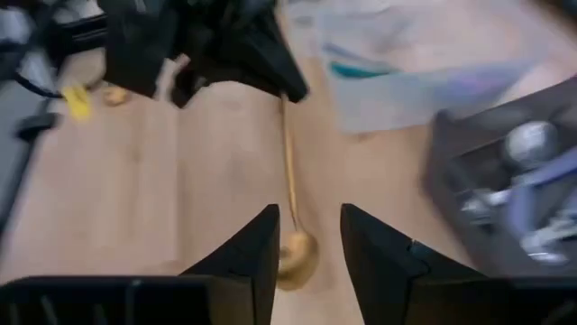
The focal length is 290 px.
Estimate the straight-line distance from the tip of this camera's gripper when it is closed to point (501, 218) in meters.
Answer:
0.141

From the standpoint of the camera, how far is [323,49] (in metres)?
0.409

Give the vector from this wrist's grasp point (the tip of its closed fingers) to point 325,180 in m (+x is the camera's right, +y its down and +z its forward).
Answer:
(0.029, -0.002, 0.192)

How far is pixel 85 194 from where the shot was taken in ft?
1.095

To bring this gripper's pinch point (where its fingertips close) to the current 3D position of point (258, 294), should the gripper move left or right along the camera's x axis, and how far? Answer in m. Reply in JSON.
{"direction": "left", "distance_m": 0.017}

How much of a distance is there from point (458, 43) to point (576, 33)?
0.135 metres

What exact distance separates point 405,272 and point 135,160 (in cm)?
35.7

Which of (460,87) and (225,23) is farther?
(460,87)

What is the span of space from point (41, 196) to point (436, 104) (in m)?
0.474

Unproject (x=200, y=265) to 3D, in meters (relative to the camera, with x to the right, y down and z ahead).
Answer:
(-0.018, 0.022, 0.062)

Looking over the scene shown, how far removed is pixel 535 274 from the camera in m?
0.183

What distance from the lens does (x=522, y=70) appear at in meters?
0.277

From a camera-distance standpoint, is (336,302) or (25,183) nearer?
(336,302)

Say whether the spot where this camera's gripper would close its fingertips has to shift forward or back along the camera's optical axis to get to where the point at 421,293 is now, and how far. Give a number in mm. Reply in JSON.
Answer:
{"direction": "back", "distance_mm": 52}

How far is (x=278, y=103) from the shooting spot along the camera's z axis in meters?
0.368

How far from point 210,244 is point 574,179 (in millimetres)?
342

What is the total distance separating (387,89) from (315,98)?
88 mm

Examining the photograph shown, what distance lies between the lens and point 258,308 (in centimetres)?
6.4

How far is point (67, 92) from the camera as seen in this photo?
442 millimetres

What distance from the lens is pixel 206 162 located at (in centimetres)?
33.5

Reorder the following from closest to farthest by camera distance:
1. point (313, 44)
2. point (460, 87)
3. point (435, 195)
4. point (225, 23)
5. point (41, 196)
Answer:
point (225, 23)
point (435, 195)
point (460, 87)
point (41, 196)
point (313, 44)

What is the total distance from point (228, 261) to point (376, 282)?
1.56 inches

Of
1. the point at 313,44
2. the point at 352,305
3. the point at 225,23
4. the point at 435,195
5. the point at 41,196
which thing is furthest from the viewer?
the point at 313,44

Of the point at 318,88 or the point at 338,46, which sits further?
the point at 338,46

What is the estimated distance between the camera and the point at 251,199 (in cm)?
30.1

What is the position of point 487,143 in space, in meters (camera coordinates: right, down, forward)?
(0.202, -0.020, 0.292)

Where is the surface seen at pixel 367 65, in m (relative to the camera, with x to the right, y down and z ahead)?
(0.105, -0.129, 0.382)
